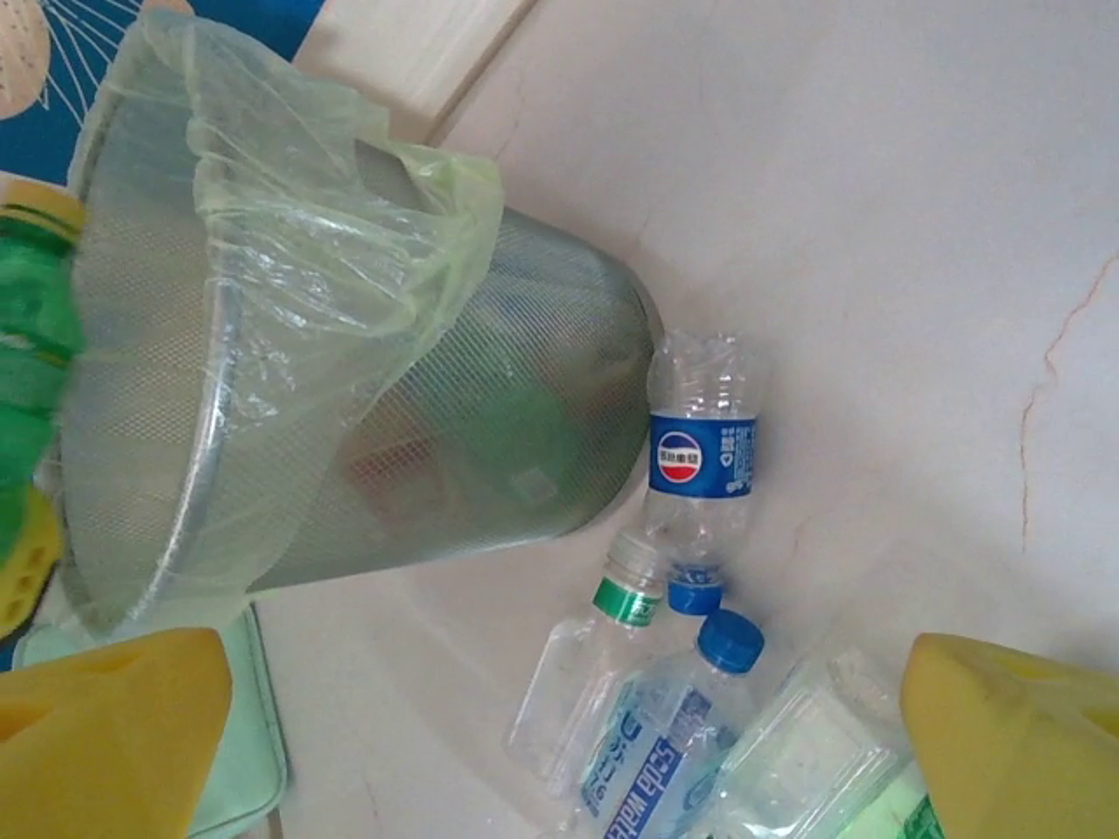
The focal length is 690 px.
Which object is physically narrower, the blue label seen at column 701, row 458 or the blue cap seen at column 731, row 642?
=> blue cap
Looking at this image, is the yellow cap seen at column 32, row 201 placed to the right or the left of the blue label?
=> left
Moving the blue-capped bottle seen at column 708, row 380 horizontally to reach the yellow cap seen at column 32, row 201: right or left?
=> left
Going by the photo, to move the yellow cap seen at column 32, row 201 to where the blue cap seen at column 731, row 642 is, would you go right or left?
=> right
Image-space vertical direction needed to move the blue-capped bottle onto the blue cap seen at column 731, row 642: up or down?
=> down
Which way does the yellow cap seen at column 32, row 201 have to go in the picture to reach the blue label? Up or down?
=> down
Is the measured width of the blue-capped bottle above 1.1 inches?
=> yes
